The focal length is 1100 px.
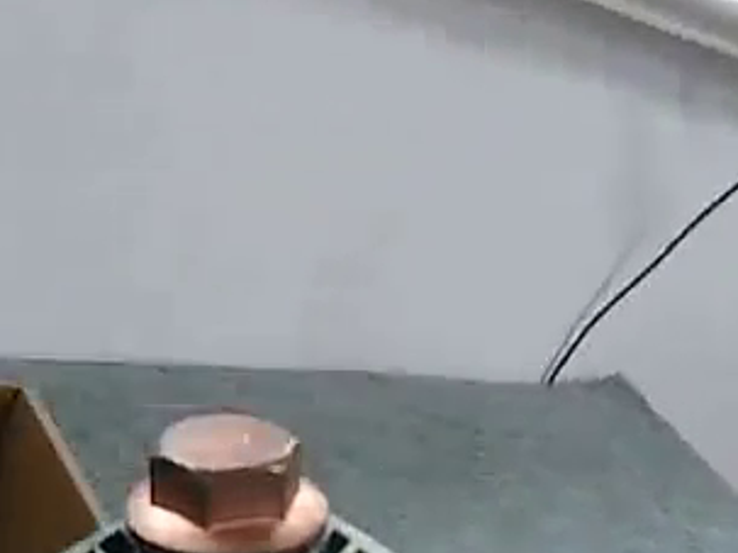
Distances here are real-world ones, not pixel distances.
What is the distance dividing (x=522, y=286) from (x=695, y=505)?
0.17 m

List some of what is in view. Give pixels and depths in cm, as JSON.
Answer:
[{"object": "bolt", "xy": [222, 488], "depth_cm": 11.0}]

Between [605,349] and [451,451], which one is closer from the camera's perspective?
[451,451]

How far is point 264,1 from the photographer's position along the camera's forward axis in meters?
0.49

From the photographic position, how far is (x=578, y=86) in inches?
25.02

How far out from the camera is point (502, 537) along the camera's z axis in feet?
1.79

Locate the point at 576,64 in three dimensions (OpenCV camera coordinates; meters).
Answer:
(0.111, -0.114, 0.625)

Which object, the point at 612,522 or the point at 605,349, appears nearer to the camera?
the point at 612,522

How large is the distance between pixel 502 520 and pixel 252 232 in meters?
0.19

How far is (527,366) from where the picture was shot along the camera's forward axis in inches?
29.41

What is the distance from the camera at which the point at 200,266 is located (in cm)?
54.5

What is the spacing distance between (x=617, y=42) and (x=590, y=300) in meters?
0.18

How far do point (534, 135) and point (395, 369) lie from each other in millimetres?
158

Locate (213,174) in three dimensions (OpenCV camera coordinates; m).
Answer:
(-0.074, -0.049, 0.521)

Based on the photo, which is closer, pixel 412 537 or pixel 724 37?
pixel 412 537

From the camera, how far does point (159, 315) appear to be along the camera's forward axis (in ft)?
1.78

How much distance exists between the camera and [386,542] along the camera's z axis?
0.50 m

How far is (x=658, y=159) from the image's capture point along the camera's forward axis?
27.97 inches
